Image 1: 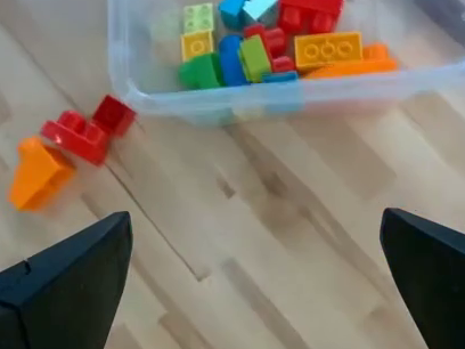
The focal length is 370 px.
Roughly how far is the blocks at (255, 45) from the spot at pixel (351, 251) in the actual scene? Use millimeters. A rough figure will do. 216 mm
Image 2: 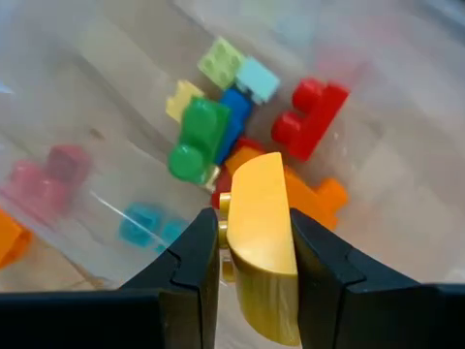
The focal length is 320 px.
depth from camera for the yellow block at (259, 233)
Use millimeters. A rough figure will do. 93 mm
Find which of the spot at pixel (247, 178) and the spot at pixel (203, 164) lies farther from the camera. the spot at pixel (203, 164)
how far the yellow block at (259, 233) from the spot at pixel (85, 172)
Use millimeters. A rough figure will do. 277 mm
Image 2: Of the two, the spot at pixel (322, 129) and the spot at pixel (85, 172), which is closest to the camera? the spot at pixel (322, 129)
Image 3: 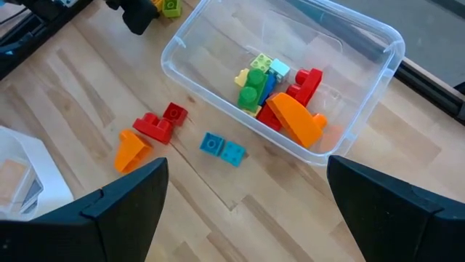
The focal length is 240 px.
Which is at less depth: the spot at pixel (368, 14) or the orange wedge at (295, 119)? the orange wedge at (295, 119)
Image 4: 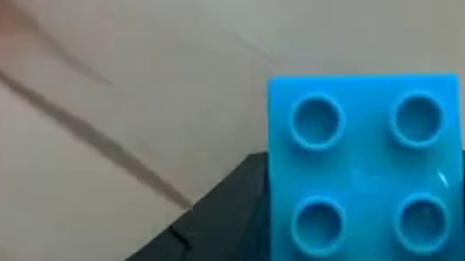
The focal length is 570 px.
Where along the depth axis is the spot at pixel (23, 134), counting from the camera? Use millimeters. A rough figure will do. 141 mm
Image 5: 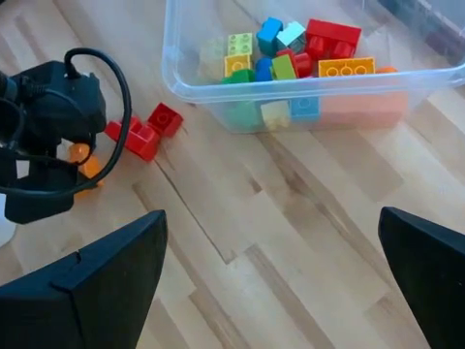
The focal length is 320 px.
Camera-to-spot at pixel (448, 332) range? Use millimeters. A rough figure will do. 74 mm
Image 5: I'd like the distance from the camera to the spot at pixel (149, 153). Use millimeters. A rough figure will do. 403 mm
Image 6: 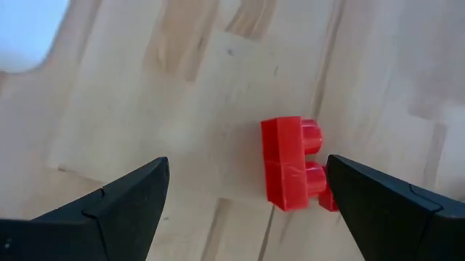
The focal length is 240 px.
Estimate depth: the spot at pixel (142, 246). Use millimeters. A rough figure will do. 81 mm
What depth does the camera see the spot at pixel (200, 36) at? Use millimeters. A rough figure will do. 188 mm
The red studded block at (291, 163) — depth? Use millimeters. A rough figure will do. 160 mm
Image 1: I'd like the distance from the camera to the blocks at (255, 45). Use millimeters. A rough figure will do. 331 mm
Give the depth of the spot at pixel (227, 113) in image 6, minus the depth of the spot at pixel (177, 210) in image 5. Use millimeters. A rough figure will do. -206 mm
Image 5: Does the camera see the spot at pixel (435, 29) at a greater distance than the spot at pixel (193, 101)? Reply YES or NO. YES
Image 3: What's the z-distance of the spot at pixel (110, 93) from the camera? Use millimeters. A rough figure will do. 482 mm
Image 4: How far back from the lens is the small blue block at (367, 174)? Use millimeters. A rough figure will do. 90 mm
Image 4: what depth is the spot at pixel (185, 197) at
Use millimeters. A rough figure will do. 136 mm
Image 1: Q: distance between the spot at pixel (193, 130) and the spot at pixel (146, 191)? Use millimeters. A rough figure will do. 81 mm
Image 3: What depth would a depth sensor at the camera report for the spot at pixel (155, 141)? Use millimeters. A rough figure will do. 440 mm
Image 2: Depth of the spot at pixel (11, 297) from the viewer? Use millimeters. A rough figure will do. 35 mm
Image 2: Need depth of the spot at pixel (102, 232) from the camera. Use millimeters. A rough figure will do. 325 mm
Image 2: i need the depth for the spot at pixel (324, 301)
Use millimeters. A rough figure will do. 70 mm
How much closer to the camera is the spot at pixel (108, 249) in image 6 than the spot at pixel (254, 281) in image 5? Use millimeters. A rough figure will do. 293 mm
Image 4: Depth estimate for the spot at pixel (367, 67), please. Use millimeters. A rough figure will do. 127 mm
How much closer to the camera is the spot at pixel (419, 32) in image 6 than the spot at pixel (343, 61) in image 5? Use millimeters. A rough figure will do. 158 mm
